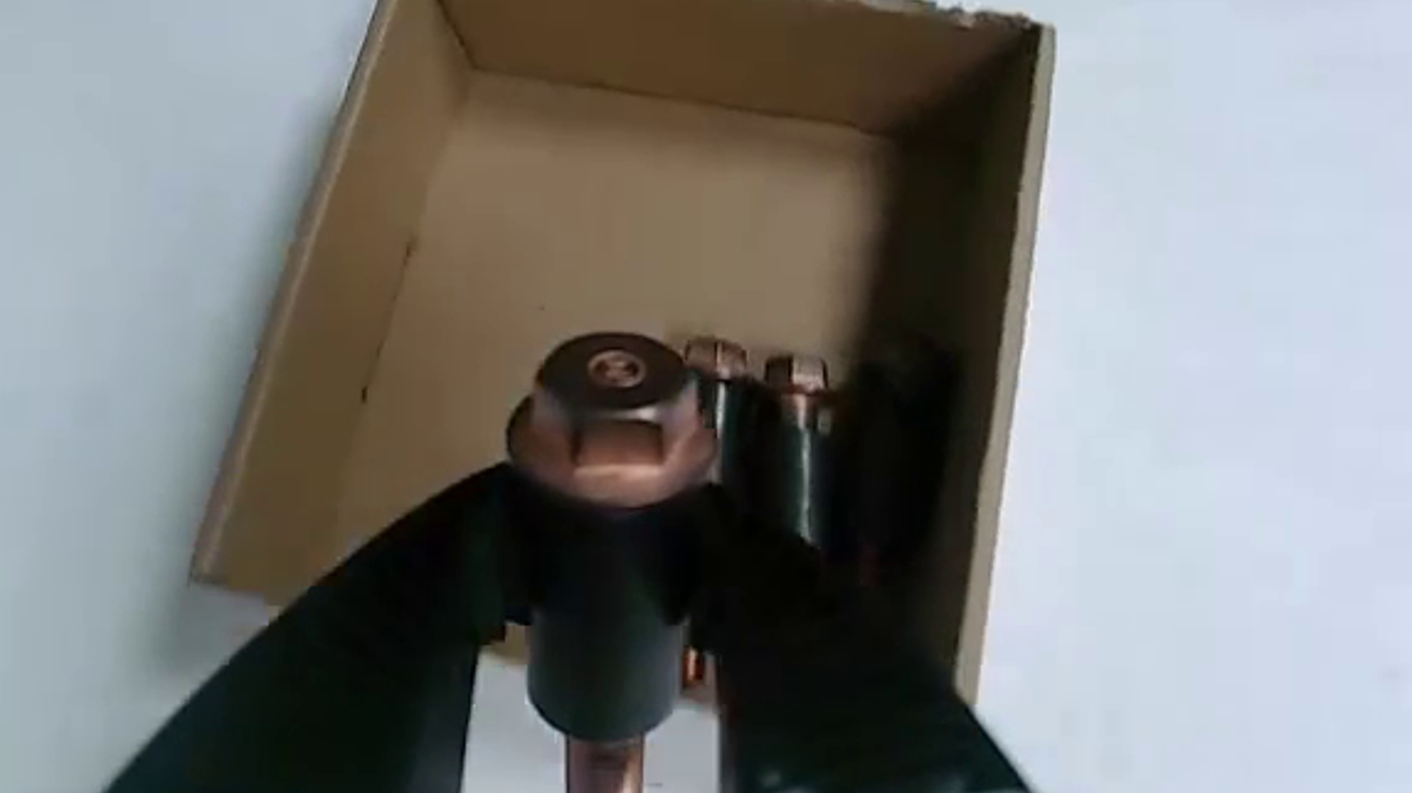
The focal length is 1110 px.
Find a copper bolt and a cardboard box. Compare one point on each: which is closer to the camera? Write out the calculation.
Copper bolt: at (604, 774), depth ≈ 15.0 cm
Cardboard box: at (582, 146), depth ≈ 30.0 cm
Compare the depths: 15.0 < 30.0
Answer: copper bolt
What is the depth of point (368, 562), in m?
0.117
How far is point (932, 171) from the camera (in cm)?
28.4
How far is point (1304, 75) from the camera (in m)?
0.286
